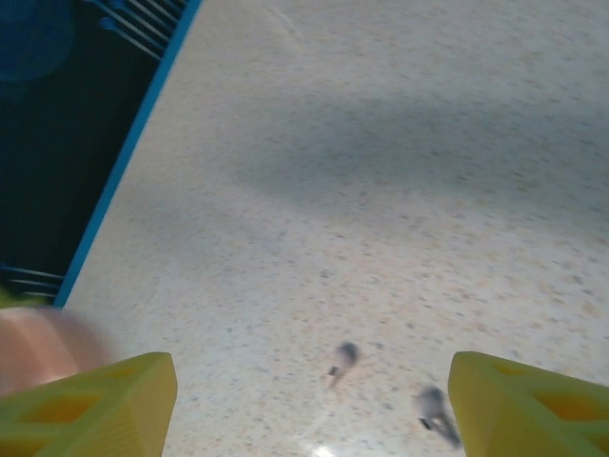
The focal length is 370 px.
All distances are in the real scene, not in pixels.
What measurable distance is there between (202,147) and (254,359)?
282mm

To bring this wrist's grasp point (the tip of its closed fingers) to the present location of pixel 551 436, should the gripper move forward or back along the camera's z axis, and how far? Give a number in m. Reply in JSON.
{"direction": "back", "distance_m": 0.037}

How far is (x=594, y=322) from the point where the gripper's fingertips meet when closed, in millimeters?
176

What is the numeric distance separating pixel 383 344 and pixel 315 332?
5.9 cm

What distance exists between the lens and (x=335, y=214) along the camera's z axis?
0.31m

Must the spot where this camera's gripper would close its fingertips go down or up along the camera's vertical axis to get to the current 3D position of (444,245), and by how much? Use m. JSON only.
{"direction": "up", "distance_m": 0.026}

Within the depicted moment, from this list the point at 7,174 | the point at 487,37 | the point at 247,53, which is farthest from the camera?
the point at 7,174

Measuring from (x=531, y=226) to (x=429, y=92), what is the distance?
0.13m

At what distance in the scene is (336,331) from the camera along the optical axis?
28.1 cm

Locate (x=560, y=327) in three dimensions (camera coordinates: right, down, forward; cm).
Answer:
(13.7, 5.1, 19.7)

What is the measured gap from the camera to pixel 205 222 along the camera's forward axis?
426 mm

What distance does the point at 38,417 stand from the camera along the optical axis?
68mm

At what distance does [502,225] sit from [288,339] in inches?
7.15

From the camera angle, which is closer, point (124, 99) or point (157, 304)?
point (157, 304)

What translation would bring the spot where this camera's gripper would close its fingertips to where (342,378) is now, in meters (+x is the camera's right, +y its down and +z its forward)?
(0.025, 0.071, 0.175)

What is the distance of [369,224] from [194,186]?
25.8 cm

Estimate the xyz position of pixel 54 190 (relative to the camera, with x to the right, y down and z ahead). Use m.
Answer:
(-0.421, -0.069, 0.618)

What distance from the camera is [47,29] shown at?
0.55m

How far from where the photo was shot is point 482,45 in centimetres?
27.2

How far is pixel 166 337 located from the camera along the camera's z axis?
0.41 meters

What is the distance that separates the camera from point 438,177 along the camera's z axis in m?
0.27

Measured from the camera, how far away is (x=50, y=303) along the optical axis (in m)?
0.67

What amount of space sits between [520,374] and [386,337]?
0.18m

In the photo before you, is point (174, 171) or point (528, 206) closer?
point (528, 206)

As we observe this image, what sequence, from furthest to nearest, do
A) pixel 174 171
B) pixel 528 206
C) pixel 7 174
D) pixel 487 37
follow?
1. pixel 7 174
2. pixel 174 171
3. pixel 487 37
4. pixel 528 206

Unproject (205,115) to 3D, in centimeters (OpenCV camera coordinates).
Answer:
(-13.4, -15.5, 49.5)

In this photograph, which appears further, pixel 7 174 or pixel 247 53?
pixel 7 174
